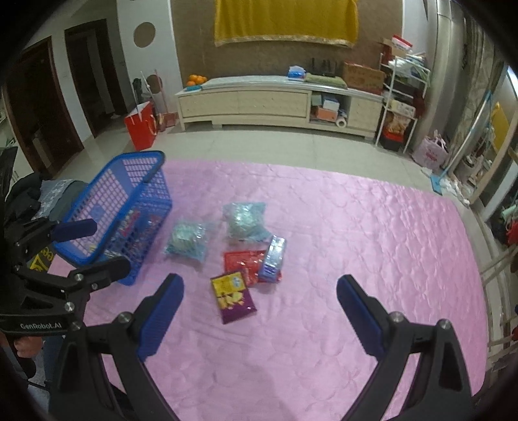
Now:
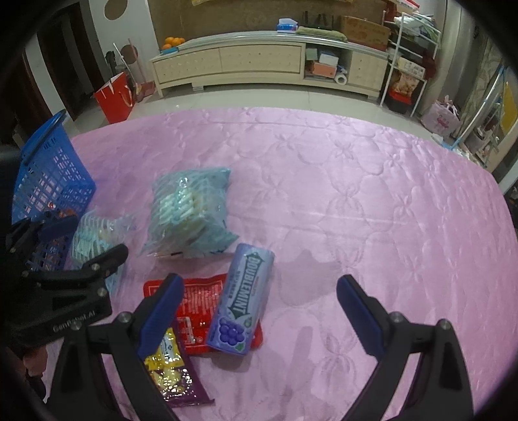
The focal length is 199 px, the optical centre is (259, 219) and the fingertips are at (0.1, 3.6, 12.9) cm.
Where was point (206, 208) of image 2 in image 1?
[258, 220]
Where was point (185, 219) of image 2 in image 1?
[250, 224]
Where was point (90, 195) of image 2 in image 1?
[168, 210]
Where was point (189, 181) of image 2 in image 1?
[248, 207]
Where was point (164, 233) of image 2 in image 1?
[240, 229]
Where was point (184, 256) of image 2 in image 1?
[244, 241]
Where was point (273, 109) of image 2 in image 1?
[286, 167]
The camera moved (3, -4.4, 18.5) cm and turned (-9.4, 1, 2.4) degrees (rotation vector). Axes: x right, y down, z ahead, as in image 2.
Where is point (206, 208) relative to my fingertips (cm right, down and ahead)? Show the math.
Same point in image 1: (258, 220)
Lens distortion: small
Without the rotation = (258, 220) rotated by (9.4, -1, -2.4) degrees = (254, 187)
Disparity in x = 254 - 206 = 48 px
Pixels from centre = 254 - 259 = -5 px
Depth = (focal length * move right - pixels from centre * move ahead) / disparity = (199 * 3 - (-5) * 18.5) / 48 = (597 - (-92.5)) / 48 = 689.5 / 48 = 14.4 cm
Right of the camera = (x - centre x) * depth / focal length = (206 - 259) * 14.4 / 199 = -3.8 cm
Down from the camera = (y - centre y) * depth / focal length = (208 - 219) * 14.4 / 199 = -0.8 cm
From the fingertips = (right, down, depth) - fingertips = (-3.8, -0.8, 14.4) - (0.1, 3.6, 12.9) = (-3.9, -4.4, 1.5) cm
Between the fingers? no
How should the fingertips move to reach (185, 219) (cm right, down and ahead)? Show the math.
Same point in image 1: (250, 224)
Lens distortion: small
Without the rotation = (250, 224) rotated by (9.4, -1, -2.4) degrees = (246, 192)
Disparity in x = 246 - 185 = 61 px
Pixels from centre = 246 - 259 = -13 px
Depth = (focal length * move right - pixels from centre * move ahead) / disparity = (199 * 3 - (-13) * 18.5) / 61 = (597 - (-240.5)) / 61 = 837.5 / 61 = 13.7 cm
Right of the camera: about -5.4 cm
Down from the camera: about 0.0 cm
From the fingertips = (right, down, depth) - fingertips = (-5.4, 0.0, 13.7) - (0.1, 3.6, 12.9) = (-5.5, -3.6, 0.8) cm
Between the fingers? no
